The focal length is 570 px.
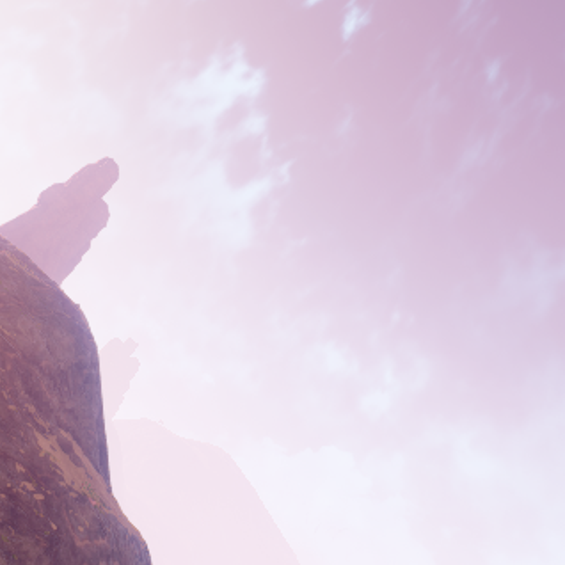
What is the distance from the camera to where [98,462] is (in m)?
49.0

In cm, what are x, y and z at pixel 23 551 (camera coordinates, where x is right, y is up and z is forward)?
(-1345, -1353, 2968)

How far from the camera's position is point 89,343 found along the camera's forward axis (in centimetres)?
5497

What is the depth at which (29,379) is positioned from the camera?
140ft

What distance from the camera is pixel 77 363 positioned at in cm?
5078

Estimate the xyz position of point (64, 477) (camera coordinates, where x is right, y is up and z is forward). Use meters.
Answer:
(-14.51, -12.46, 37.61)

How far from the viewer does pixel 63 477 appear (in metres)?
37.4

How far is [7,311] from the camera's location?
1790 inches

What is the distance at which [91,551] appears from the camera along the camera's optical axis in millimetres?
34662

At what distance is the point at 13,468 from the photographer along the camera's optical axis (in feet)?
109

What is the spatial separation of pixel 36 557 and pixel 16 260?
3478cm

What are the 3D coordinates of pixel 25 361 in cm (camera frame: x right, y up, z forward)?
(-2027, -606, 4315)

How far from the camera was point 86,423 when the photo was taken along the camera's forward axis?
1931 inches
